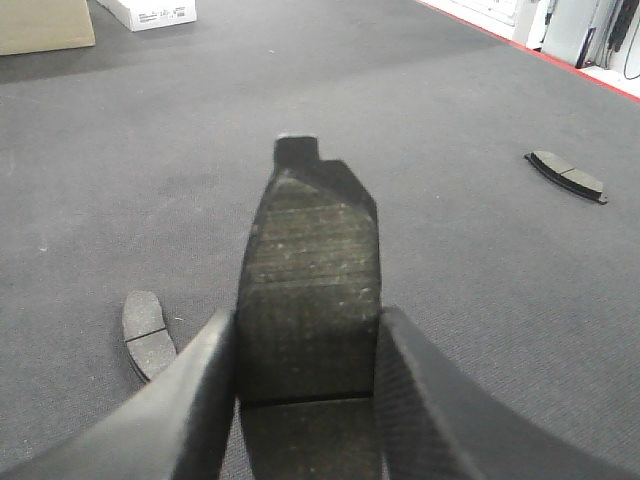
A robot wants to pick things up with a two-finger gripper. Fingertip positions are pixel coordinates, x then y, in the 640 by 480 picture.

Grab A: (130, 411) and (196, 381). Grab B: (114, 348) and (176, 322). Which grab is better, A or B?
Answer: B

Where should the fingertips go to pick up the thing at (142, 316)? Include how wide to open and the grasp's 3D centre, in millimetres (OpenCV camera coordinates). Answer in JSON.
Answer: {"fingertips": [[111, 347], [178, 324]], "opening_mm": 55, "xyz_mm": [-135, 97, 414]}

